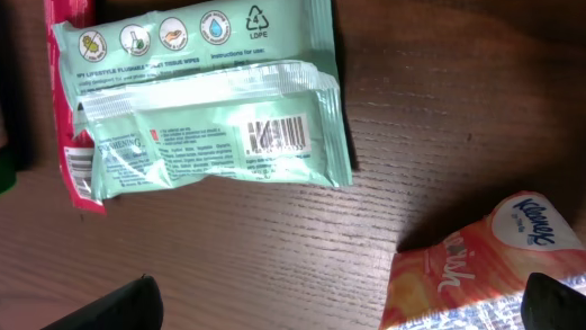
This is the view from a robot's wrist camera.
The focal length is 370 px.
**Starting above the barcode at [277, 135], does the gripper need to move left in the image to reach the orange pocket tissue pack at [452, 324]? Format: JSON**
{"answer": "no"}

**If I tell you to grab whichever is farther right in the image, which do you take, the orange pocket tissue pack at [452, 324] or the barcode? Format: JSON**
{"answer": "the orange pocket tissue pack"}

